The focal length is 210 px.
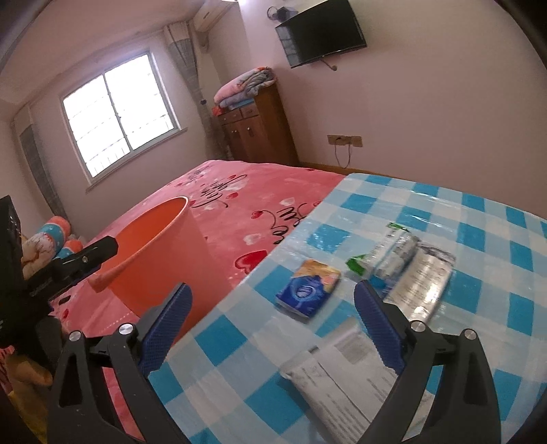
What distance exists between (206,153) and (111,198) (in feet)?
4.651

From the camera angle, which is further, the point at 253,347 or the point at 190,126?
the point at 190,126

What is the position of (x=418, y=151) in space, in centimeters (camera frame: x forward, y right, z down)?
(110.9, 96.8, -50.7)

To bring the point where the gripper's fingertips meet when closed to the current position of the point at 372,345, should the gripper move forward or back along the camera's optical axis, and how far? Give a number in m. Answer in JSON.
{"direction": "forward", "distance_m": 0.028}

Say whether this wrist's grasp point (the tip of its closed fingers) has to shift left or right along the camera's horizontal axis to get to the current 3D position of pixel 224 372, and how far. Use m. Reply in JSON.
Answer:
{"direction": "left", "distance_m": 0.059}

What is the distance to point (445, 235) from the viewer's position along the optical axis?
0.250 m

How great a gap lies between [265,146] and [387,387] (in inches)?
82.86

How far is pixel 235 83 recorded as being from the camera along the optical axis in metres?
1.537

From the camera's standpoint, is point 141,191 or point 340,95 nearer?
point 340,95

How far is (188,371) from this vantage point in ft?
0.663

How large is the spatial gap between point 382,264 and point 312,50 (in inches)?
63.70

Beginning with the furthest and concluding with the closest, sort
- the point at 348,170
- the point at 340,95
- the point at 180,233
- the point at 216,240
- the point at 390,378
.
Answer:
1. the point at 348,170
2. the point at 340,95
3. the point at 216,240
4. the point at 180,233
5. the point at 390,378

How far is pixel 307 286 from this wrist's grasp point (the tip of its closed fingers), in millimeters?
135

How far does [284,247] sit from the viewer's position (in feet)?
1.128

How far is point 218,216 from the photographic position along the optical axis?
2.529 ft

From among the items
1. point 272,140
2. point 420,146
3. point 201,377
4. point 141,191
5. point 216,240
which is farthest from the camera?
point 141,191

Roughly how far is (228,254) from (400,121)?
1.345 metres

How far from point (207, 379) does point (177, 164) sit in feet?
9.049

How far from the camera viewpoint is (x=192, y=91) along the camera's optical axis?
2158mm

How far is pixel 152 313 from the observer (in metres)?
0.078

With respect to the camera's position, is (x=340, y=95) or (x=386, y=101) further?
(x=340, y=95)

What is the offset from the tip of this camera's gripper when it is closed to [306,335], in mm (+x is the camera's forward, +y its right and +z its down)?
(84, 35, 87)

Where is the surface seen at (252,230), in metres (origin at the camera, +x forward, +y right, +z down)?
(0.635, -0.069, 0.012)

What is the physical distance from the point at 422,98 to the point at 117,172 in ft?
10.047

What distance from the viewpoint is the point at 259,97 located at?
66.56 inches

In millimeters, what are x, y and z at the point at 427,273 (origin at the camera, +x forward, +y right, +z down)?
(192, 176, 55)

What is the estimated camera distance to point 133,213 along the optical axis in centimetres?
132.0
